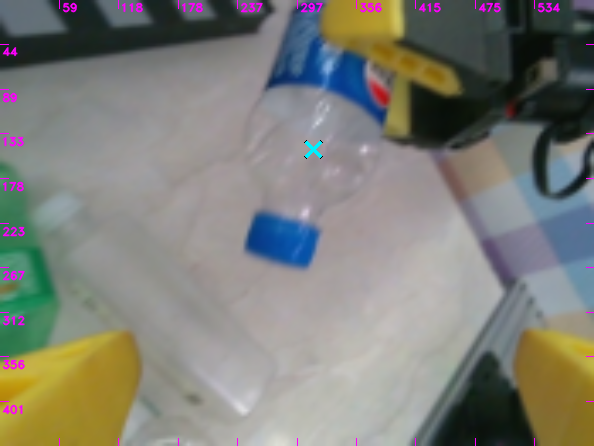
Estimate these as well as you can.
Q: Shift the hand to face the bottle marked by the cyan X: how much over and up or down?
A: left: 0 centimetres, up: 2 centimetres
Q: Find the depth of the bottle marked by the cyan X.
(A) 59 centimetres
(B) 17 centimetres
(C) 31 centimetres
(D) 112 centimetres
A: B
